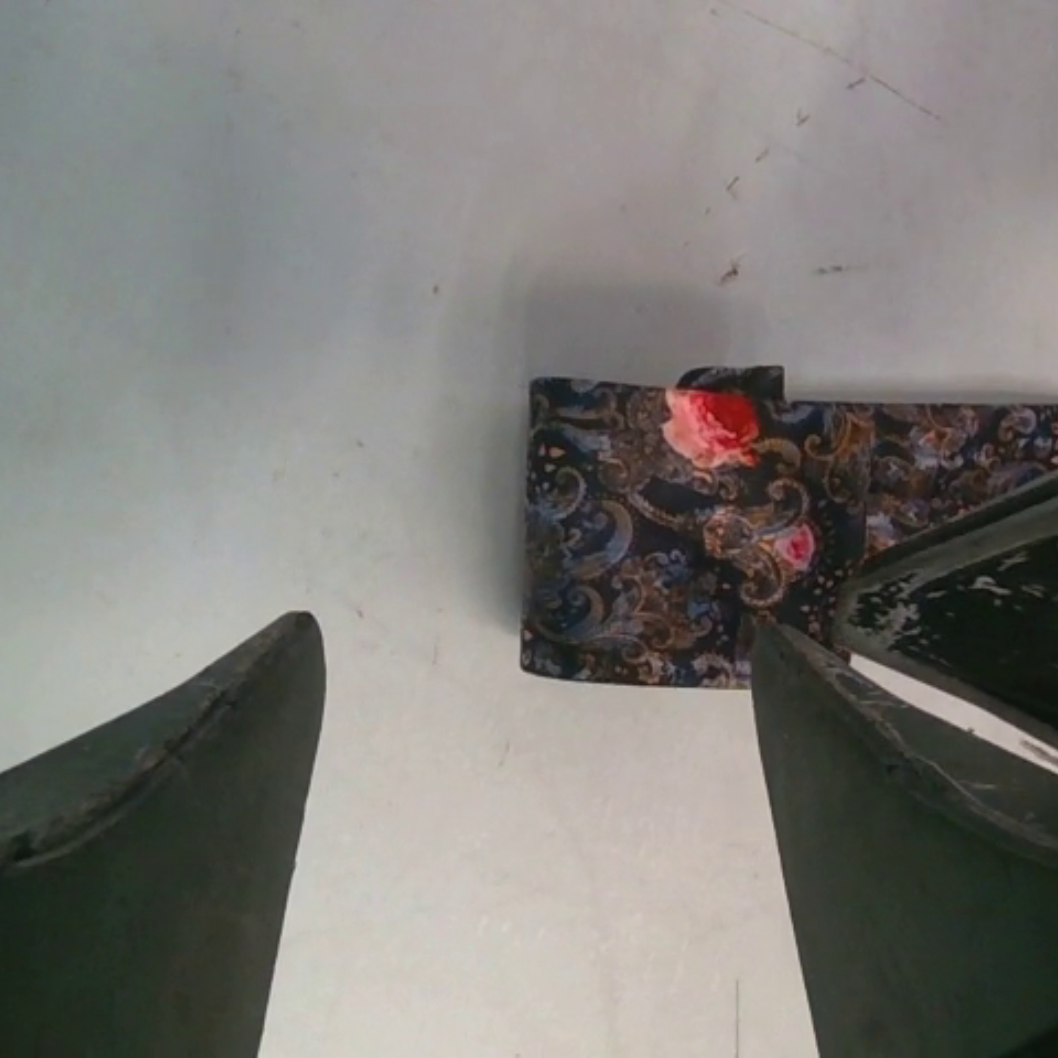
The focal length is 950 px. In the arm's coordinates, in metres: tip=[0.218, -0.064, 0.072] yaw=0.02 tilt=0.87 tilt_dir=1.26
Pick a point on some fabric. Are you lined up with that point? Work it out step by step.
Fabric: pixel (717, 494)
Spot straight below the gripper: (425, 588)
Gap right in the picture ≈ 0.049 m
Gap up in the picture ≈ 0.022 m
Picture right, in the arm's axes = (cos(yaw), sin(yaw)) = (cos(0.02), sin(0.02)) = (1.000, 0.020)
Picture up, in the arm's axes = (-sin(yaw), cos(yaw)) = (-0.020, 1.000)
Move = gap right * picture right + gap up * picture up = 0.049 * (1.000, 0.020) + 0.022 * (-0.020, 1.000) = (0.049, 0.023) m
Goal = tip + move = (0.218, -0.064) + (0.049, 0.023) = (0.267, -0.041) m
Length of the move = sqrt(0.049^2 + 0.023^2) = 0.054 m
Lined up (within 0.02 m)? 0.054 >= 0.02, so no
